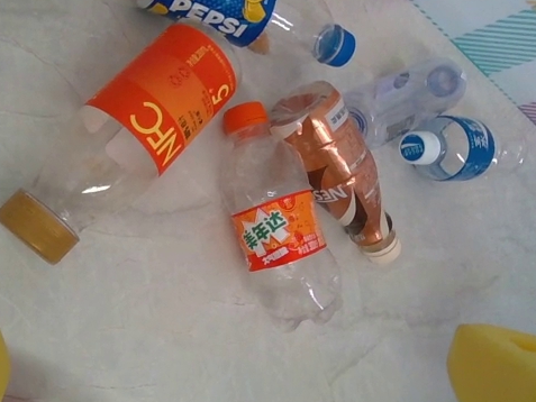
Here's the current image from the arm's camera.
Could you tell me how far to the left or right the blue-labelled bottle at <451, 147> is from the fingers in mm? 211 mm right
Which direction, left or right, aligns the end effector with the orange-label bottle at <169, 93>? left
How far in front of the end effector tip, along its axis, is the orange-label bottle at <169, 93> in mm? approx. 166 mm
Along the direction of approach, how far does the blue-labelled bottle at <451, 147> lie ahead of the tips in mm? approx. 311 mm
